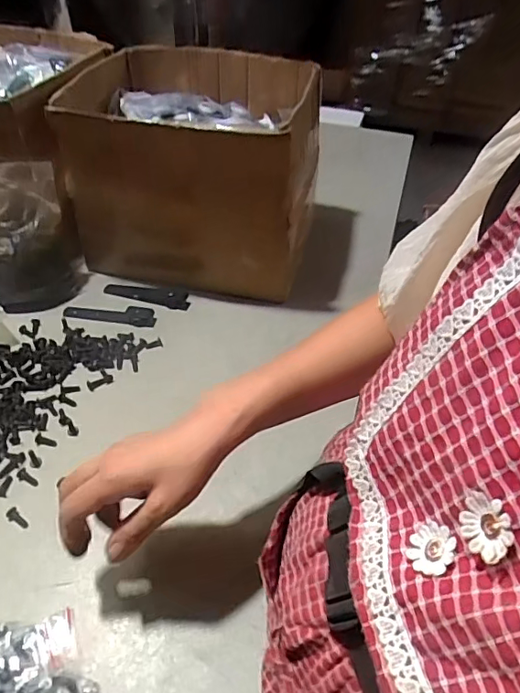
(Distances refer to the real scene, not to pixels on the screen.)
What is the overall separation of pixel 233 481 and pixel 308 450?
90 mm

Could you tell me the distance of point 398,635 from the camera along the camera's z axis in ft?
0.802

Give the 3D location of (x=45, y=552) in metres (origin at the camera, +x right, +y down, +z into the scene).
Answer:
(-0.201, 0.193, 0.494)

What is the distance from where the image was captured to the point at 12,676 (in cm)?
40.9

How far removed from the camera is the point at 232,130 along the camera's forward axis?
1.984 feet

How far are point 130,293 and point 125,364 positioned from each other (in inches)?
5.84

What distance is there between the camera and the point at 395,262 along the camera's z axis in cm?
41.4

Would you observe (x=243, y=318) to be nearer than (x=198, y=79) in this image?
Yes

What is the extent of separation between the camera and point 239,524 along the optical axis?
52.4cm

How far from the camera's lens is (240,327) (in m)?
0.711

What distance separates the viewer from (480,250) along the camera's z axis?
0.909 feet

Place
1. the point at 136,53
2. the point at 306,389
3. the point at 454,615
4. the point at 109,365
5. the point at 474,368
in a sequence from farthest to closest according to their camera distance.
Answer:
the point at 136,53 > the point at 109,365 > the point at 306,389 > the point at 474,368 > the point at 454,615

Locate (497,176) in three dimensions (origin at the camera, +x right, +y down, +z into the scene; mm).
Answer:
(132, -94, 294)

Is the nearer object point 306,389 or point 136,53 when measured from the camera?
point 306,389

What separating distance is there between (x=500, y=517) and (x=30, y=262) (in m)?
0.664

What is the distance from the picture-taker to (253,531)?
1.705 ft

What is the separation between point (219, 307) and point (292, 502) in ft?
1.215

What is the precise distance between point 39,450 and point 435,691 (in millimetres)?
467

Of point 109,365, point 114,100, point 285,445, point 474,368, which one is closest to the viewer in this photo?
point 474,368

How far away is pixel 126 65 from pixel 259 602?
782 millimetres

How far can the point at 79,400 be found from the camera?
626 millimetres

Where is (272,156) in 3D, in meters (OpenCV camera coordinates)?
(0.014, -0.222, 0.617)

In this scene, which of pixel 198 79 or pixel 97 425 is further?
pixel 198 79
